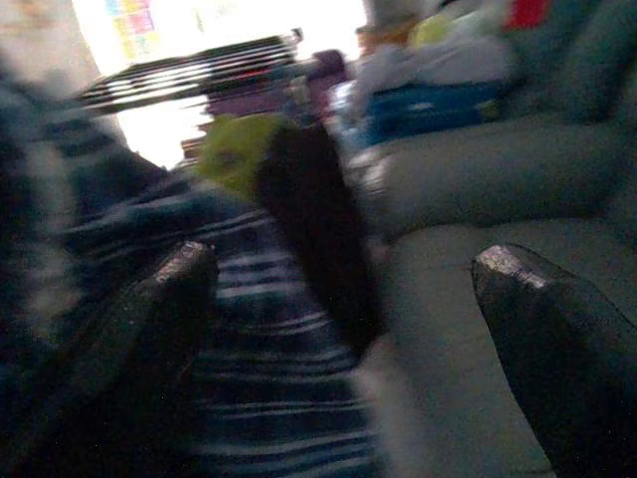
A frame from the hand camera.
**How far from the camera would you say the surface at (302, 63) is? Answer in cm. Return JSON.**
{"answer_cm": 79.6}

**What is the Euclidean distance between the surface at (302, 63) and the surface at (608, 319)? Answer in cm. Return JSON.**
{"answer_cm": 81.6}

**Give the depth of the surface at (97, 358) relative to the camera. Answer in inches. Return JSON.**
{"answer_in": 2.4}

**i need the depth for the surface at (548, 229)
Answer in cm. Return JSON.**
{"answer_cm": 86.6}

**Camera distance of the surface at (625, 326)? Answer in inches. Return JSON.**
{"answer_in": 2.5}

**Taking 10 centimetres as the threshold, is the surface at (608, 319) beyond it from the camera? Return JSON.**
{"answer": false}

